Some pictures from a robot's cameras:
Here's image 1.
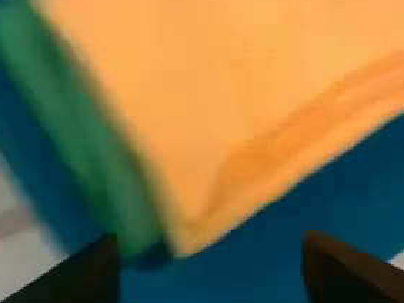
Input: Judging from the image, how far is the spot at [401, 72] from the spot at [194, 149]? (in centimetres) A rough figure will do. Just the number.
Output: 8
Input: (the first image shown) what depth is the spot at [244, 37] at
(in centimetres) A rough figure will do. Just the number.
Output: 15
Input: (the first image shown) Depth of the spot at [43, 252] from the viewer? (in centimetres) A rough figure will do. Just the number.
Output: 18
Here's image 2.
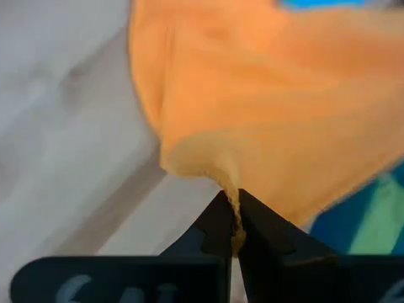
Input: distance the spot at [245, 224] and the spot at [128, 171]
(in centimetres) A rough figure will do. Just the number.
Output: 20
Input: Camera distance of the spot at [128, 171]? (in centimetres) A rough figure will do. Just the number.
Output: 27
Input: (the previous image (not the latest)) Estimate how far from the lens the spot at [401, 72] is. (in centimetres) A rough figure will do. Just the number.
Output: 17
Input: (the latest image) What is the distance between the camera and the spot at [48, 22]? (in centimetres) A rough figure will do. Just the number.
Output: 23
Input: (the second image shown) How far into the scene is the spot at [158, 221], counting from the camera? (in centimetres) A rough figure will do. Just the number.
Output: 28
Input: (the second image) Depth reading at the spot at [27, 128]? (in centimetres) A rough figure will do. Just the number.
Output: 23
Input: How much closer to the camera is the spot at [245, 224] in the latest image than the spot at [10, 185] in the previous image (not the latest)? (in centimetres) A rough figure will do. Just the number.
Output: 9
